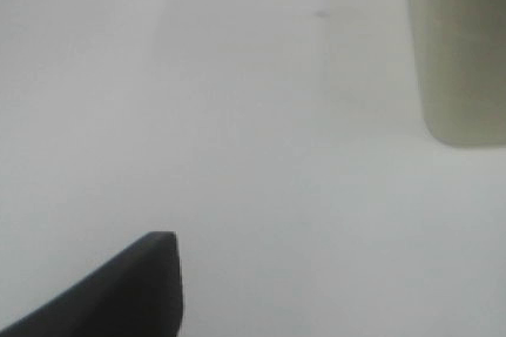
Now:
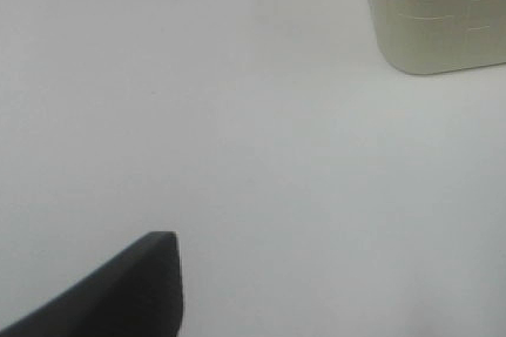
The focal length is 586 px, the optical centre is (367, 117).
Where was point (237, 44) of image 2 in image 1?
[303, 107]
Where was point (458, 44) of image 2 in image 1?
[495, 124]
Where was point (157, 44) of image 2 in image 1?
[236, 102]
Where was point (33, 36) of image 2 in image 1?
[133, 89]
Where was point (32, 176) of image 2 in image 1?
[126, 208]
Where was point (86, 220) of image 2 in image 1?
hidden
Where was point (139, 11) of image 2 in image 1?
[222, 73]
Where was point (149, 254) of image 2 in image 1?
on the gripper
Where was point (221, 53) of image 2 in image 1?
[289, 114]
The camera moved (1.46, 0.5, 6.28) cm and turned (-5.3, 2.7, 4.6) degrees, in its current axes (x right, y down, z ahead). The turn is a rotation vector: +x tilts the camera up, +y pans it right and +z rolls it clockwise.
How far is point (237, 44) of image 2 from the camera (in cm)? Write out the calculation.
In image 1: (303, 107)
Lens distortion: small
Corrected for the turn = (303, 107) rotated by (5.3, -2.7, -4.6) degrees = (272, 59)
Parallax in x = 272 - 237 = 35 px
Pixels from centre = 272 - 367 = -95 px
Depth = (focal length · move right - pixels from centre · move ahead) / parallax = (586 · 1.46 - (-95) · 6.28) / 35 = (855.56 - (-596.6)) / 35 = 1452.16 / 35 = 41.5 cm
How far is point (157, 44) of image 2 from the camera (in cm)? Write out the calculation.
In image 1: (236, 102)
Lens distortion: small
Corrected for the turn = (236, 102) rotated by (5.3, -2.7, -4.6) degrees = (203, 59)
Parallax in x = 203 - 157 = 46 px
Pixels from centre = 203 - 367 = -164 px
Depth = (focal length · move right - pixels from centre · move ahead) / parallax = (586 · 1.46 - (-164) · 6.28) / 46 = (855.56 - (-1029.92)) / 46 = 1885.48 / 46 = 41.0 cm
